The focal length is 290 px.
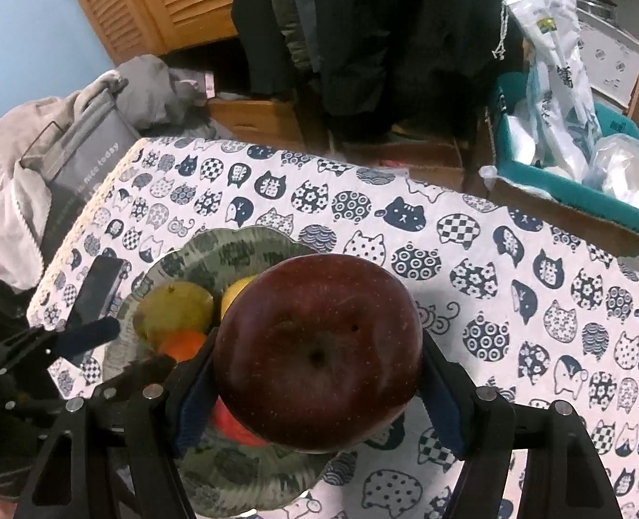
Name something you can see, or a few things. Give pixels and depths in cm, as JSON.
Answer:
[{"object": "grey bag", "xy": [79, 161], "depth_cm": 38.4}, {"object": "dark red apple", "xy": [317, 356], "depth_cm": 7.9}]

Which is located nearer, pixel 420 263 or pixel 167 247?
pixel 420 263

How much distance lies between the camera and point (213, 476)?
18.5cm

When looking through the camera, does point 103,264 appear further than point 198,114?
No

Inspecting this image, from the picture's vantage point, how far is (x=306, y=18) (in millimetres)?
342

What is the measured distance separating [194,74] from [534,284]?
97.2 cm

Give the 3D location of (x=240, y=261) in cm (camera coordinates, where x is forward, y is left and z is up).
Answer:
(29.9, 8.2, -0.2)

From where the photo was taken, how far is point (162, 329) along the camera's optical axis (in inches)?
8.08

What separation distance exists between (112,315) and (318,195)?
29.3 centimetres

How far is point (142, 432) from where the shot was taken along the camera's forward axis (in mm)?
54

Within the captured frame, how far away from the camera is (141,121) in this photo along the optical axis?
58.4 cm

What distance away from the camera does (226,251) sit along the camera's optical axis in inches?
12.04

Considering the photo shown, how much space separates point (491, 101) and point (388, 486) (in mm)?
535

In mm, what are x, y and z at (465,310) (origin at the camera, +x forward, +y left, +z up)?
(199, -109, -39)

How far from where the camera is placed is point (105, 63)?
27.13 inches

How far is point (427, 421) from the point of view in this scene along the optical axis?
169mm

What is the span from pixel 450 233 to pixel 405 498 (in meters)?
0.218

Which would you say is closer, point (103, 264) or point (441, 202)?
point (441, 202)
